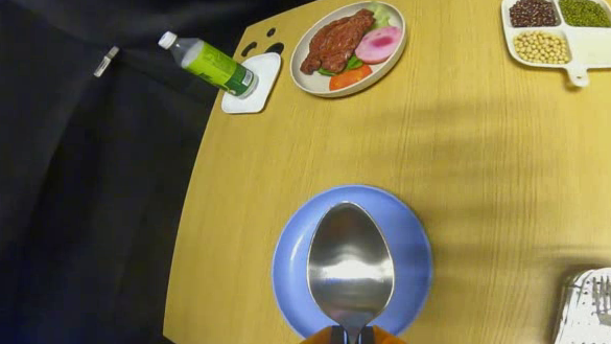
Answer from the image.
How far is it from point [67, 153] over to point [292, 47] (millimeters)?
approximately 666 millimeters
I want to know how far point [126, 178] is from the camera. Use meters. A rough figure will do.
approximately 0.89 meters
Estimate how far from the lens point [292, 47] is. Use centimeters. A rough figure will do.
approximately 62 centimeters
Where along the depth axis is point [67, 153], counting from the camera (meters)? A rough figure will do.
approximately 0.76 meters
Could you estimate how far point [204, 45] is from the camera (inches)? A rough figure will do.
approximately 21 inches
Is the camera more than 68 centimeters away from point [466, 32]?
no
